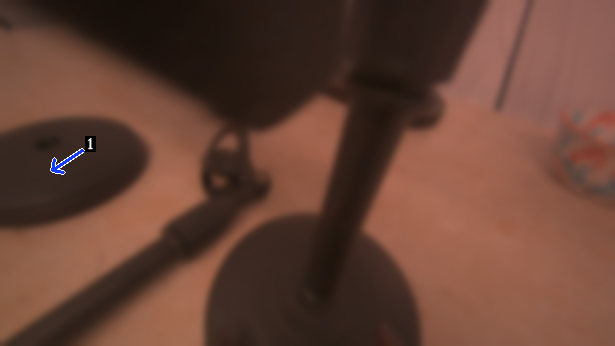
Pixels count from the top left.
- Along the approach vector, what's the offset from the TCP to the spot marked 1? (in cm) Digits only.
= 8.6
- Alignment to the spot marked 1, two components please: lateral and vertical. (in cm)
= left: 17.2 / up: 3.2
